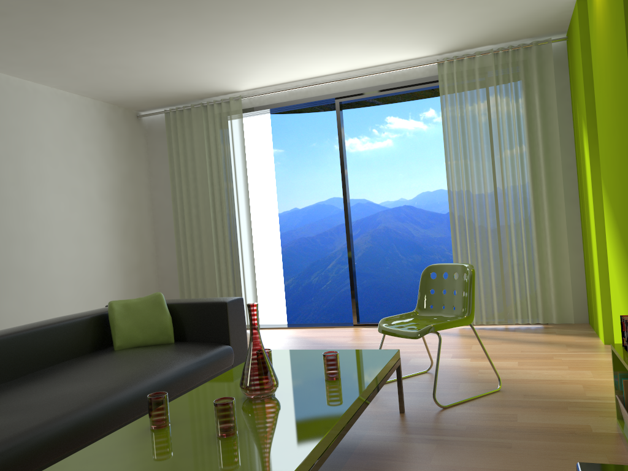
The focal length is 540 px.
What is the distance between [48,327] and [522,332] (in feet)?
12.5

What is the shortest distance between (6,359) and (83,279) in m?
2.66

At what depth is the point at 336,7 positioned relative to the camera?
3.92 meters

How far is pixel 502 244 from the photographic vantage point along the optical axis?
5.09 metres

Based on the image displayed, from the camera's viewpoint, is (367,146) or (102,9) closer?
(102,9)

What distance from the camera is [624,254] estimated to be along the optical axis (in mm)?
3087

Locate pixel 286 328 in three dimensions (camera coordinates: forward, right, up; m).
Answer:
(6.00, -0.30, -1.02)

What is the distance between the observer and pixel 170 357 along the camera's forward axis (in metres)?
3.17

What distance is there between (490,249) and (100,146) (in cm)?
415

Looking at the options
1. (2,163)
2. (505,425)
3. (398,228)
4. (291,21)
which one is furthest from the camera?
(398,228)

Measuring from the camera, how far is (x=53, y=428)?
86.2 inches

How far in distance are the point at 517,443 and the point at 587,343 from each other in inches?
84.3

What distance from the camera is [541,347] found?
166 inches

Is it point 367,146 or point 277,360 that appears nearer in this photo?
point 277,360

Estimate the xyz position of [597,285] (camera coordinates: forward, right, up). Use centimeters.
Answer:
(424, 221, -39)

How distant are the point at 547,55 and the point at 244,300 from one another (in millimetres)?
3896

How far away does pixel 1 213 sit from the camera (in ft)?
15.2

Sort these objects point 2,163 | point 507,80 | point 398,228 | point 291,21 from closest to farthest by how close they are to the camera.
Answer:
point 291,21, point 2,163, point 507,80, point 398,228

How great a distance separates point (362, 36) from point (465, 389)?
2.94 meters

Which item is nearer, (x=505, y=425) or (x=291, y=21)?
(x=505, y=425)

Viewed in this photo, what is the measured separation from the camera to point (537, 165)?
4.99 m

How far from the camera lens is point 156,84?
17.9 ft

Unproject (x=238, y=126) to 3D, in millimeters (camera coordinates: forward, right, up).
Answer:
(6003, -836, 1208)
